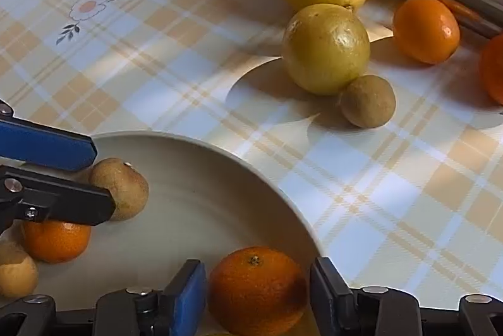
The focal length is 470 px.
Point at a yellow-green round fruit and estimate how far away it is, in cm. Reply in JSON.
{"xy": [327, 45], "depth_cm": 22.0}
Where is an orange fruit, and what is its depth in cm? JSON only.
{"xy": [256, 288], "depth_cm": 15.1}
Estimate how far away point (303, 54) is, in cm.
22.6
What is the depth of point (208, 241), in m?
0.206
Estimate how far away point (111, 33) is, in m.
0.304
